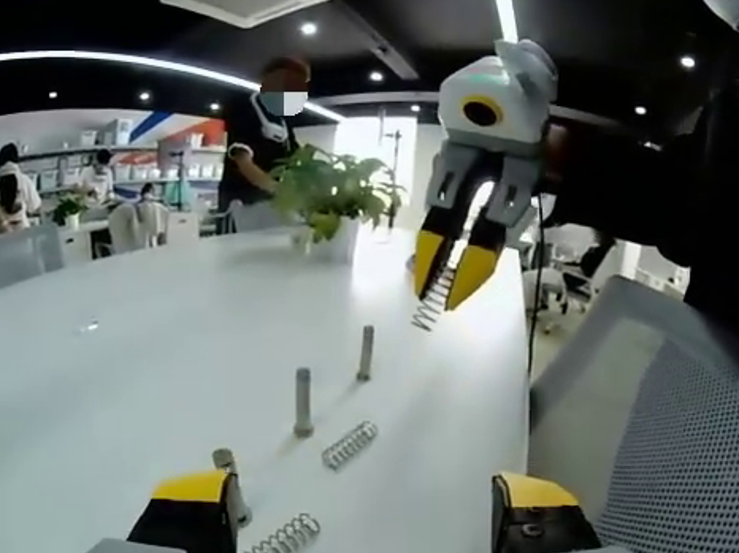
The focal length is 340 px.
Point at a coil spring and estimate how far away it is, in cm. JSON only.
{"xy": [433, 297], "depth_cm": 22.8}
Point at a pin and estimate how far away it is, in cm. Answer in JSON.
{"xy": [303, 379], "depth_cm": 24.0}
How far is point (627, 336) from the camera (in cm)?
25.2
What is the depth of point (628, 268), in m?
3.153
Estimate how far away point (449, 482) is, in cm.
22.5
